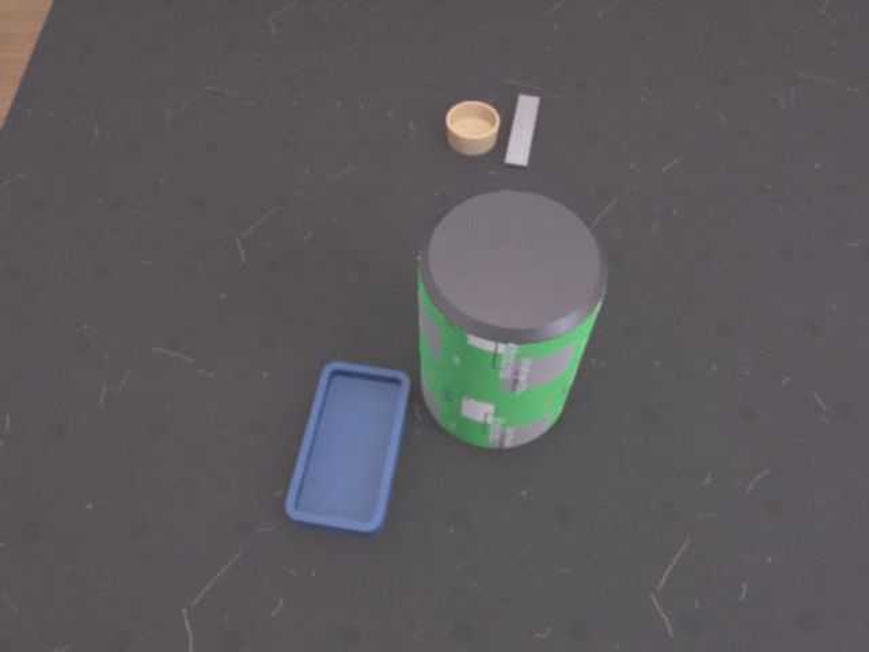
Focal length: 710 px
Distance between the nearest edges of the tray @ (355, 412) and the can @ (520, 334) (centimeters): 0.6
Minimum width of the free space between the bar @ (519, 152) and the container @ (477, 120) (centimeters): 0.9
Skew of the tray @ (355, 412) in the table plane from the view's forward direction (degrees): 9
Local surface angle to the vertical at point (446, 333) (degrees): 0
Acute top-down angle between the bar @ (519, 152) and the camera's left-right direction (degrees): 78
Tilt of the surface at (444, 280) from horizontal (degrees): 0
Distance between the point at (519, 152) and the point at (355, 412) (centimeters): 20.2
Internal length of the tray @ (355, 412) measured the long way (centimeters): 7.4
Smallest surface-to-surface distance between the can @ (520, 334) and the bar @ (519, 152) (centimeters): 11.6
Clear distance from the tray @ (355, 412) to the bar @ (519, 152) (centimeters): 16.4
